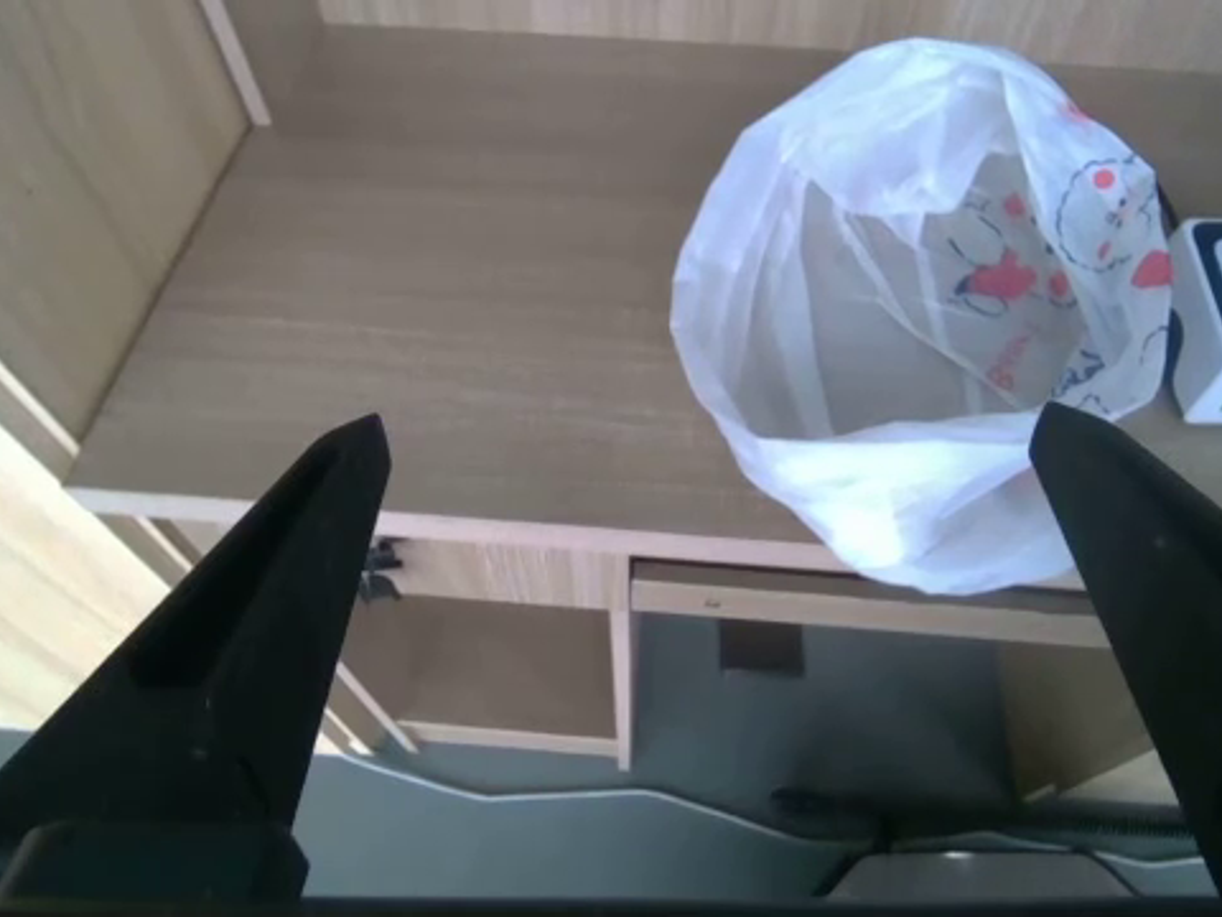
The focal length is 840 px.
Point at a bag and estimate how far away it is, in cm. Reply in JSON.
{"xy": [925, 268], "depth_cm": 55.5}
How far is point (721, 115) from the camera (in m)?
0.647
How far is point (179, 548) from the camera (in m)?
0.579
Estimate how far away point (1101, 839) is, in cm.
102.7
